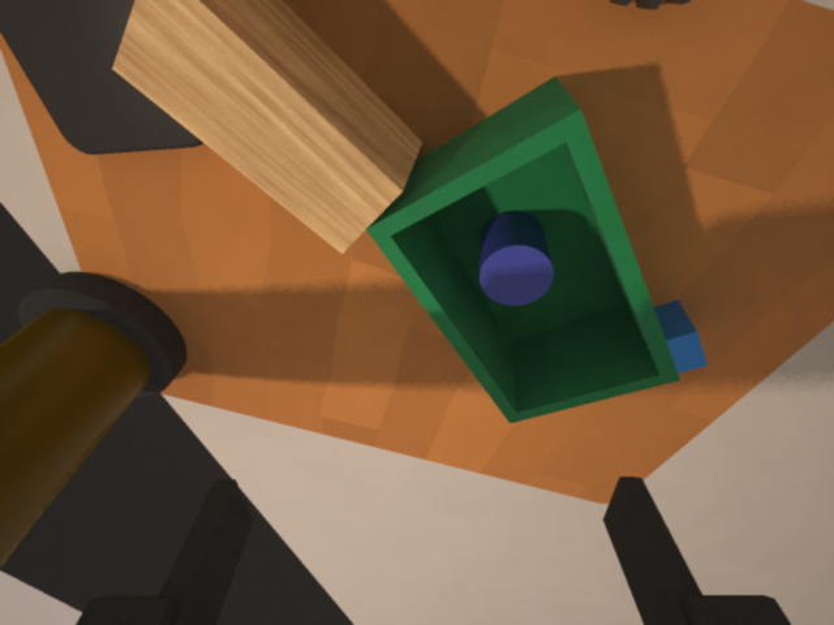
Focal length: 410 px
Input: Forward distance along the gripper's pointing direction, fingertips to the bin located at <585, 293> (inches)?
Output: Around 4 inches
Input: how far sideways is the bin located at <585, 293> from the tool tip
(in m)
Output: Right: 0.08 metres
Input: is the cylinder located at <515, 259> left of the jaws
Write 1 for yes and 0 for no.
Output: 0
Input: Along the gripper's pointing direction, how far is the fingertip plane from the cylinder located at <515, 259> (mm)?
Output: Around 76 millimetres
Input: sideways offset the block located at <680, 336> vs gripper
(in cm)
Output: Right: 11 centimetres
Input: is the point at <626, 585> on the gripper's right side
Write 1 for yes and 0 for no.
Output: 1
